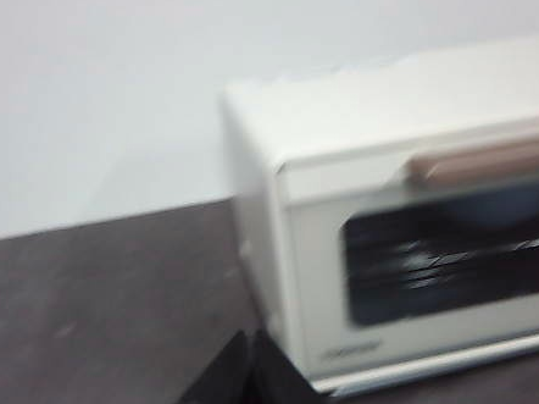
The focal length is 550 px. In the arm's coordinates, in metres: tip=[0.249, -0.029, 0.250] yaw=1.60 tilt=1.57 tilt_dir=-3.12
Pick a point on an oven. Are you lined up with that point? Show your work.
Oven: at (438, 198)
Going straight down, the gripper lands: below the picture
Error right in the picture ≈ 0.106 m
Error up in the picture ≈ 0.216 m
Picture right, in the arm's axes = (cos(yaw), sin(yaw)) = (cos(1.60), sin(1.60)) = (-0.029, 1.000)
Picture up, in the arm's axes = (-sin(yaw), cos(yaw)) = (-1.000, -0.029)
Move = error right × picture right + error up × picture up = 0.106 × (-0.029, 1.000) + 0.216 × (-1.000, -0.029) = (-0.219, 0.100) m
New position = tip + move = (0.249, -0.029) + (-0.219, 0.100) = (0.030, 0.071) m
Length of the move = √((-0.219)² + 0.100²) = 0.241 m
Lined up (within 0.02 m)? 0.241 ≥ 0.02, so no
